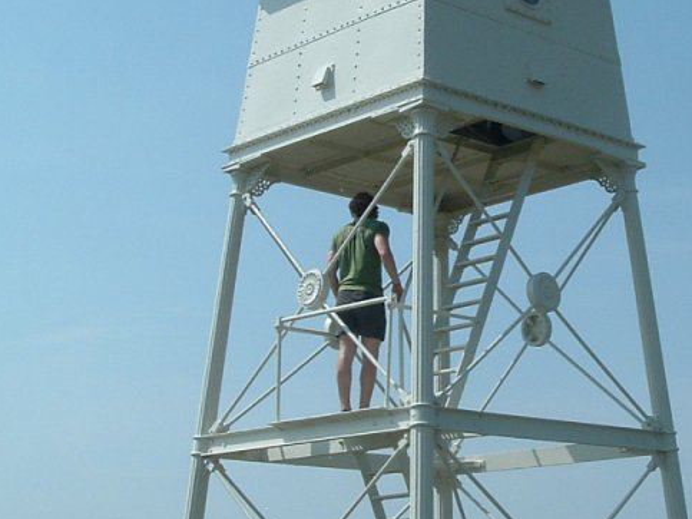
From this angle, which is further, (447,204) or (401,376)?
(447,204)

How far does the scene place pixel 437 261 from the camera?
17.9 meters

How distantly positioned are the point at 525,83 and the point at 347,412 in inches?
169

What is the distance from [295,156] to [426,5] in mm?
3085

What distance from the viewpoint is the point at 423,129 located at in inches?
553

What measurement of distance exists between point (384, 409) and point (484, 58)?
13.6 feet

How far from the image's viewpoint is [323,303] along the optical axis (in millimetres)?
15135

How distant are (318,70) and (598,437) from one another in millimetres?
5246

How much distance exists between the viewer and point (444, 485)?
52.8 feet

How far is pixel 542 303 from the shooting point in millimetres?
14603

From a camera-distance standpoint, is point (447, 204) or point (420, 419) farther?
point (447, 204)

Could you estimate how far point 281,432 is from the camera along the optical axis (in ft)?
48.7

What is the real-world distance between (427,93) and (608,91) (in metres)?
3.08

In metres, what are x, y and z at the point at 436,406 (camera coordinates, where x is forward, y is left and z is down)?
(12.98, -0.87, 1.41)

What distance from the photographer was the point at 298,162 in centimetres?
1705

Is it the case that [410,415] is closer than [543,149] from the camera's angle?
Yes

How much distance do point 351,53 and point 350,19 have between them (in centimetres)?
49

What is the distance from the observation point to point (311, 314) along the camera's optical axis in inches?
579

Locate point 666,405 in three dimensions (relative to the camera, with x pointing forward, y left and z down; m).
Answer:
(15.11, -3.65, 1.66)

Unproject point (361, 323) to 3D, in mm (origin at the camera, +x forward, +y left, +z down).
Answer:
(15489, -187, 725)

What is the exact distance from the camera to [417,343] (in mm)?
13026
